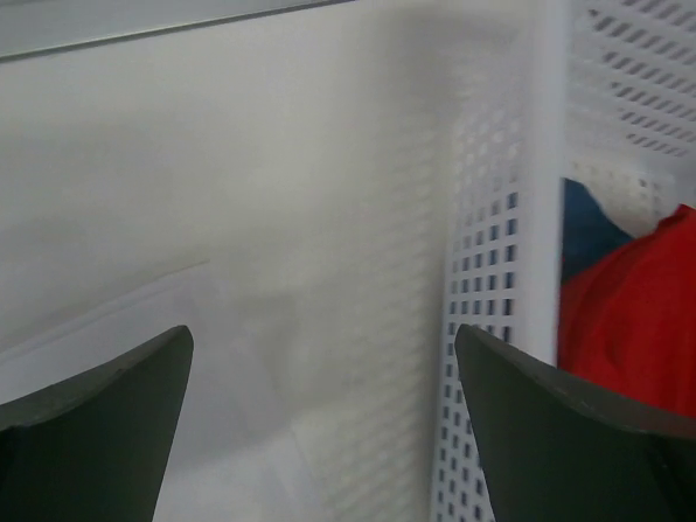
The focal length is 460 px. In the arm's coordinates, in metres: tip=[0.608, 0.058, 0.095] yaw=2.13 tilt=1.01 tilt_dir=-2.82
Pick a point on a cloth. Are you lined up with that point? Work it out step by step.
Cloth: at (627, 329)
Going straight down, the gripper lands at: (268, 335)
Error right in the picture ≈ 0.178 m
Error up in the picture ≈ 0.001 m
Picture right, in the arm's axes = (cos(yaw), sin(yaw)) = (cos(2.13), sin(2.13)) = (-0.531, 0.848)
Picture up, in the arm's axes = (-sin(yaw), cos(yaw)) = (-0.848, -0.531)
Move = error right × picture right + error up × picture up = 0.178 × (-0.531, 0.848) + 0.001 × (-0.848, -0.531) = (-0.095, 0.150) m
Target = tip + move = (0.608, 0.058) + (-0.095, 0.150) = (0.513, 0.208) m
Distance to move = √((-0.095)² + 0.150²) = 0.178 m
Lined up (within 0.02 m)? 0.178 ≥ 0.02, so no
